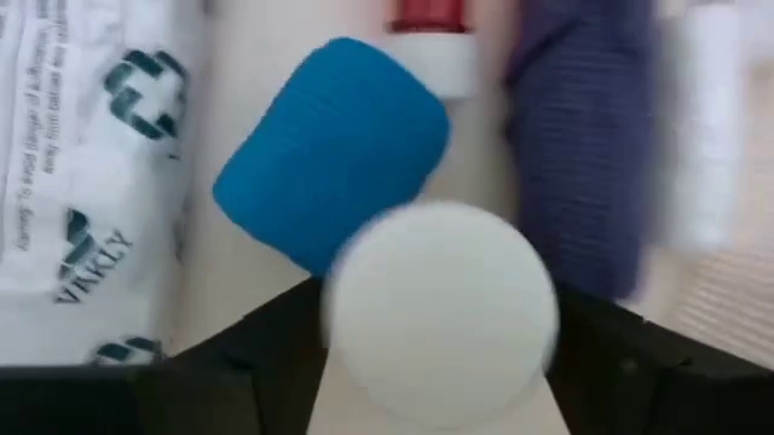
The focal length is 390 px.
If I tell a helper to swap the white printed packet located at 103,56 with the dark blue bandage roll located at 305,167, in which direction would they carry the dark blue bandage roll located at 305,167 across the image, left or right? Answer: Left.
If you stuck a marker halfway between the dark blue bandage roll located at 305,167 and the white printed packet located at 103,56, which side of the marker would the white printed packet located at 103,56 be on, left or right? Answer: Left.
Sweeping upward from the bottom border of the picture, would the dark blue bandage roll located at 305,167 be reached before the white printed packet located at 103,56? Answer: Yes.
